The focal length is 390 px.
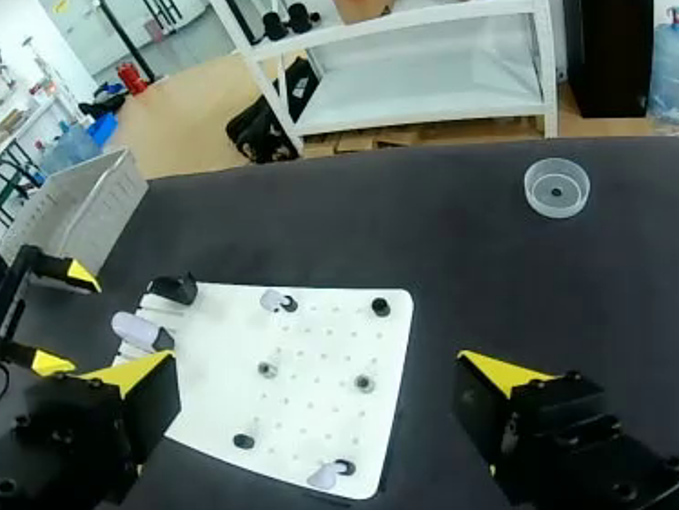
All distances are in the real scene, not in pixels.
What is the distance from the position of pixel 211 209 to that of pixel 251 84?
2555mm

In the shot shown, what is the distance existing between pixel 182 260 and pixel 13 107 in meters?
4.77

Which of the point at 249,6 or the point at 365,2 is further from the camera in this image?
the point at 249,6

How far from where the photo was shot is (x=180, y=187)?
0.54m

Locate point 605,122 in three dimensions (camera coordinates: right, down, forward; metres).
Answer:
(1.102, -0.518, 1.233)

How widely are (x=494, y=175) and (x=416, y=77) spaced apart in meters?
1.47

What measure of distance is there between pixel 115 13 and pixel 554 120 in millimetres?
4432

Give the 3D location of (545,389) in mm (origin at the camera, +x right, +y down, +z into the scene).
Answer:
(48, 32, 77)

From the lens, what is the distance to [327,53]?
1.88m

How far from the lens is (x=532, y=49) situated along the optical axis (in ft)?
4.67

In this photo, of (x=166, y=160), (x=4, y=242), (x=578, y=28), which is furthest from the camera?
(x=166, y=160)

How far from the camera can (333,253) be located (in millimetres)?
355

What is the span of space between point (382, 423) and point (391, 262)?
13.8cm

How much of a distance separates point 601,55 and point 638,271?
132.7cm

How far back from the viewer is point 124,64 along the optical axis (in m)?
3.72

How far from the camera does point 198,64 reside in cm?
365.6

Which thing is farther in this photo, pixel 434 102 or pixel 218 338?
pixel 434 102

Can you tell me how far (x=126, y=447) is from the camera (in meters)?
0.07

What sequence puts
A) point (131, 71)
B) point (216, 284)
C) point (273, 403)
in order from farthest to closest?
point (131, 71), point (216, 284), point (273, 403)

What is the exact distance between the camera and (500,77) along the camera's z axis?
1387mm

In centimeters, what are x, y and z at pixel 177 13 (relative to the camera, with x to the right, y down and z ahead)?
(-168.0, -247.7, 313.9)

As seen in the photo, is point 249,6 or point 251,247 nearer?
point 251,247

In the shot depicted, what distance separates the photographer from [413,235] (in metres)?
0.33
